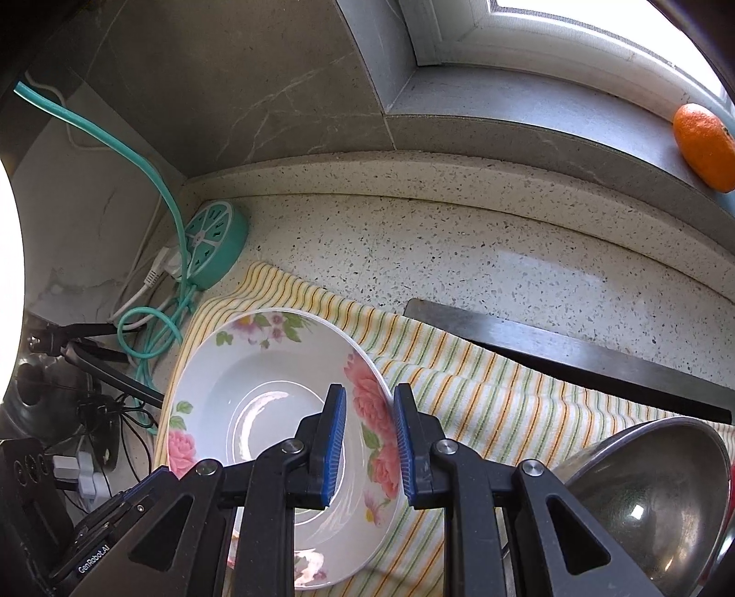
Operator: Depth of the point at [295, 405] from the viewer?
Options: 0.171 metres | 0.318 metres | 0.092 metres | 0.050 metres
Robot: 0.171 metres
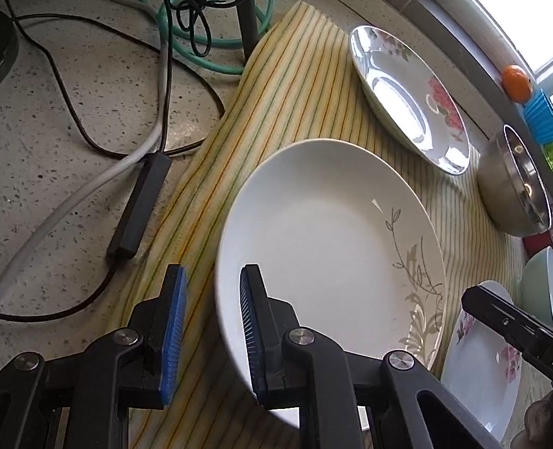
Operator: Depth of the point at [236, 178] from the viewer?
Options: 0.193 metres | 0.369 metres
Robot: 0.193 metres
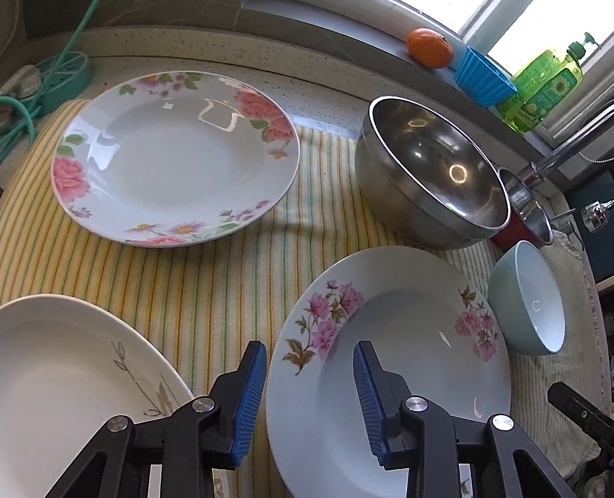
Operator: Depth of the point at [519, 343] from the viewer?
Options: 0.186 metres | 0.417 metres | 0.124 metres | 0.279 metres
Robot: 0.186 metres
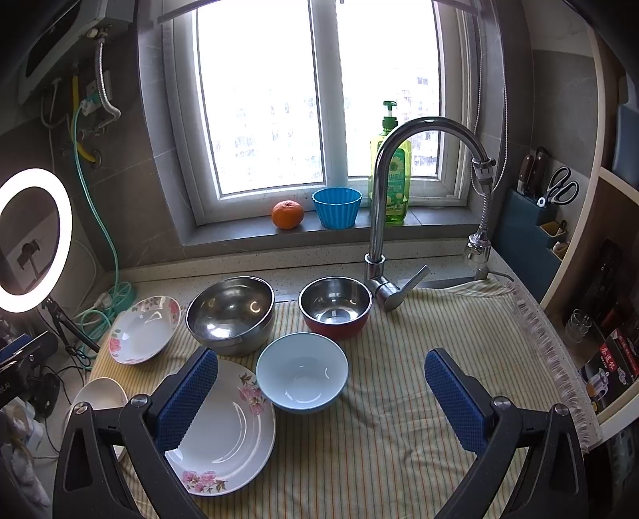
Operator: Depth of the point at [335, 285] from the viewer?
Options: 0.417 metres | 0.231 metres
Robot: 0.417 metres
